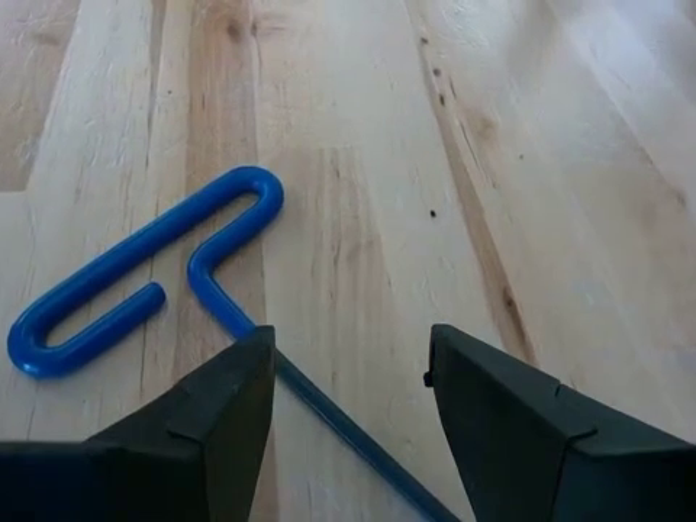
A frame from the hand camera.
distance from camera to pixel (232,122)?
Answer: From the viewpoint of this photo, pixel (232,122) is 20.0 centimetres away.
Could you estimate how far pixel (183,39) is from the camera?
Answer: By my estimate, pixel (183,39) is 22.7 centimetres from the camera.
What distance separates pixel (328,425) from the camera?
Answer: Measured from the camera, pixel (328,425) is 13.6 centimetres away.
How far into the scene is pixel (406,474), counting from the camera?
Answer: From the viewpoint of this photo, pixel (406,474) is 13.1 centimetres away.
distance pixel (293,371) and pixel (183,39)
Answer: Pixel (293,371) and pixel (183,39) sit about 17.9 centimetres from each other.
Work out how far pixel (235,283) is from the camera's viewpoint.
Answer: Looking through the camera, pixel (235,283) is about 15.8 centimetres away.
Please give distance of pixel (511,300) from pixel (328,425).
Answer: Measured in 3D, the distance from pixel (511,300) to pixel (328,425) is 7.8 centimetres.
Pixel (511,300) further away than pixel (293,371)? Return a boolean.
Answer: true
